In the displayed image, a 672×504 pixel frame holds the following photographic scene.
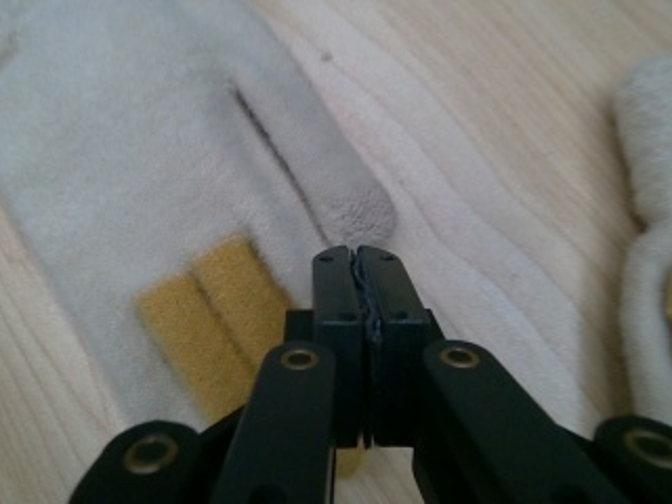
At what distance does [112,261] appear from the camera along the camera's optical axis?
0.387ft

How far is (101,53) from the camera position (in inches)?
4.62

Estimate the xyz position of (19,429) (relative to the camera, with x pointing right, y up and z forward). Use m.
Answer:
(-0.084, -0.047, 0.116)

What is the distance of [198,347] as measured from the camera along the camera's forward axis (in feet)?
0.376

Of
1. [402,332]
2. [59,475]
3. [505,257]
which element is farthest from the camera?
[505,257]

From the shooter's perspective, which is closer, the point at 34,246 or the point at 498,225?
the point at 34,246

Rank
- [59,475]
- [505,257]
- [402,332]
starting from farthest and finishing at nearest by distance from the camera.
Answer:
1. [505,257]
2. [59,475]
3. [402,332]

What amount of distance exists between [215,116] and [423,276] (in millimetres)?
74

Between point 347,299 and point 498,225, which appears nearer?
point 347,299

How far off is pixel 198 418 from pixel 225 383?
0.014 metres

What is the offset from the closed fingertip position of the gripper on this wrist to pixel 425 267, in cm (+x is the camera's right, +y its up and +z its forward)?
(2.3, 0.2, 2.3)

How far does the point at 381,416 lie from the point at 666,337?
0.295 feet

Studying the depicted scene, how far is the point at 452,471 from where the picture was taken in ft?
0.206

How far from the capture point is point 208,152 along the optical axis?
0.120 m

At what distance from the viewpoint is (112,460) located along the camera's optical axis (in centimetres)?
5.2

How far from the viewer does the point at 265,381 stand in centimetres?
6.4

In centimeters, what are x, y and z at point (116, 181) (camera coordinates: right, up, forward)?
(-5.8, 1.8, 11.7)

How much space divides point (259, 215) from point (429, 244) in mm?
52

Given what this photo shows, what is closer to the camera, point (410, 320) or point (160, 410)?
point (410, 320)

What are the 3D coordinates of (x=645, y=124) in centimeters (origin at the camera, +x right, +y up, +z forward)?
(8.8, 3.6, 13.3)

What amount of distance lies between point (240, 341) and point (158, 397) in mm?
29

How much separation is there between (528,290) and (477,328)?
0.064ft

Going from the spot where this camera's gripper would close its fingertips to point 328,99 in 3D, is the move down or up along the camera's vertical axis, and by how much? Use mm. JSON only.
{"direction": "up", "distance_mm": 55}

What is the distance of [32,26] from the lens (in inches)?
4.68

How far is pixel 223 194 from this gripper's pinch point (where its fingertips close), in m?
0.040

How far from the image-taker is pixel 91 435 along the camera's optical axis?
117 millimetres

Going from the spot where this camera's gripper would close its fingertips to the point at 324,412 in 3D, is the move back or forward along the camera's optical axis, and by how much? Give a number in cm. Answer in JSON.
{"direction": "back", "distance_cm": 5.4}
